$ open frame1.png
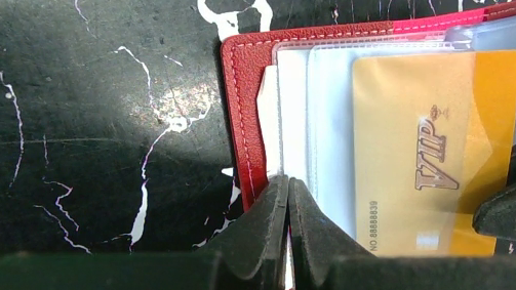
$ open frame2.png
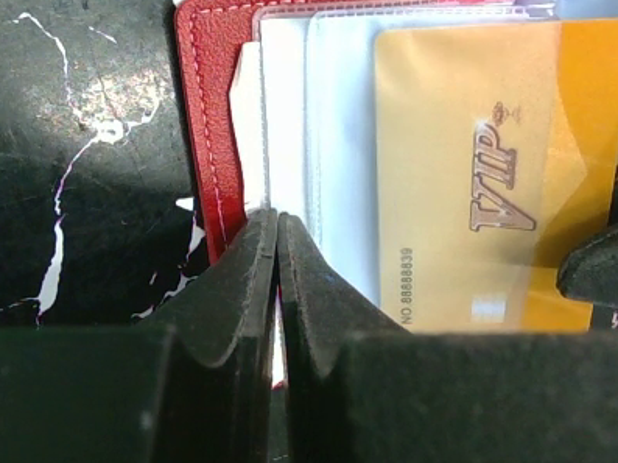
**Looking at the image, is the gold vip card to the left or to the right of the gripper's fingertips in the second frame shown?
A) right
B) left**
A) right

